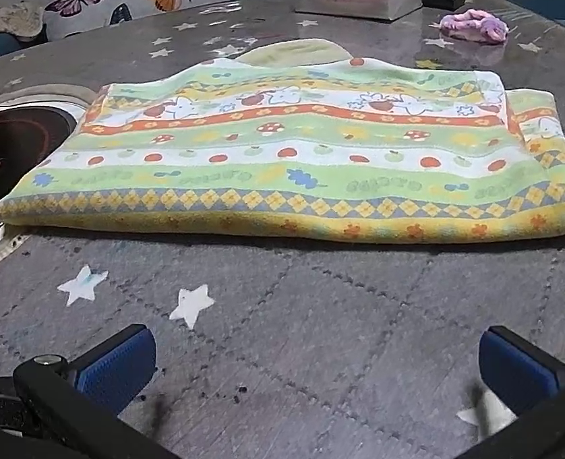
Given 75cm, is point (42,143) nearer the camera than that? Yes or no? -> yes
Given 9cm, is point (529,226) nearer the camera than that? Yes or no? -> no
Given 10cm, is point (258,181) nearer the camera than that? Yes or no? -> no
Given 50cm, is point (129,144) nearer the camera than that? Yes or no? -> yes
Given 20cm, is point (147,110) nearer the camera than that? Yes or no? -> no
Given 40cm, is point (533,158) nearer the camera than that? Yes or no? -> yes
